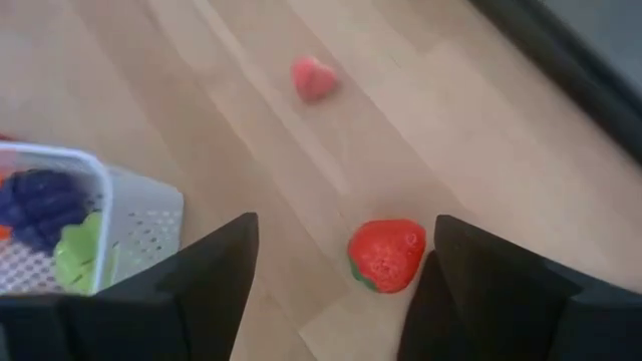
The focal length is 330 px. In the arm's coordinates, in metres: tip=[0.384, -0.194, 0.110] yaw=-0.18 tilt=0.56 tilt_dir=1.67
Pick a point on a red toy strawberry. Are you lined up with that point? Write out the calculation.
Red toy strawberry: pixel (386, 247)
Going straight down, the gripper lands at: (362, 234)
Error right in the picture ≈ 0.014 m
Error up in the picture ≈ -0.008 m
Picture right, in the arm's axes = (cos(yaw), sin(yaw)) = (cos(-0.18), sin(-0.18)) = (0.984, -0.179)
Picture up, in the arm's axes = (-sin(yaw), cos(yaw)) = (0.179, 0.984)
Move = error right × picture right + error up × picture up = 0.014 × (0.984, -0.179) + (-0.008) × (0.179, 0.984) = (0.012, -0.010) m
Goal = tip + move = (0.384, -0.194) + (0.012, -0.010) = (0.396, -0.204) m
Distance to move = √(0.012² + (-0.010)²) = 0.016 m
Lined up (within 0.02 m)? 0.016 < 0.02, so yes
